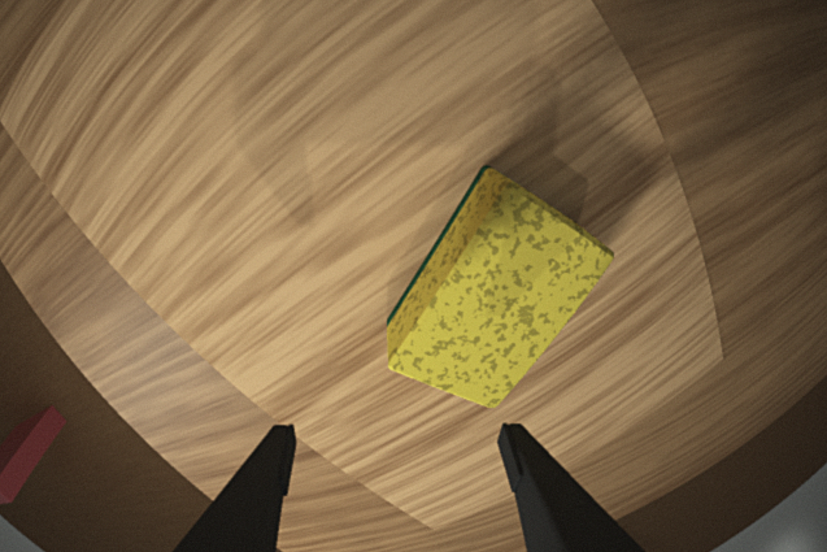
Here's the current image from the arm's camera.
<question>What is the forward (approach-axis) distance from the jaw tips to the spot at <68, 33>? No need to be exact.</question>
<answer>3 inches</answer>
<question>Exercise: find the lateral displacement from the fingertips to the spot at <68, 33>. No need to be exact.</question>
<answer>left: 6 inches</answer>
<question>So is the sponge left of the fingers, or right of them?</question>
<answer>right</answer>
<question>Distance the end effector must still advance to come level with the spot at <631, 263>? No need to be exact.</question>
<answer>3 inches</answer>
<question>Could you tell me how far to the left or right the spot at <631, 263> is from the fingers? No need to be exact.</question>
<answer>right: 5 inches</answer>
